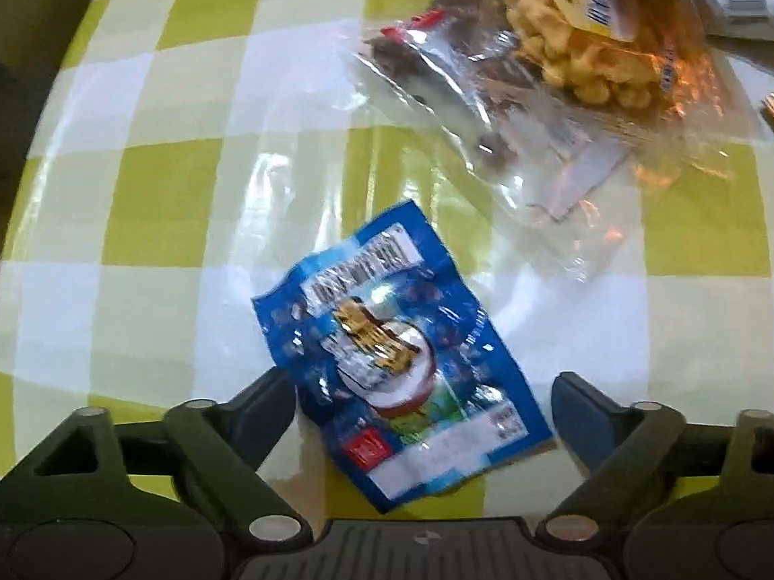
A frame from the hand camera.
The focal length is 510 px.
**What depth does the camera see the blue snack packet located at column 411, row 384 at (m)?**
0.15 meters

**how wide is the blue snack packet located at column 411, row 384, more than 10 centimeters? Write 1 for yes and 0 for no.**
0

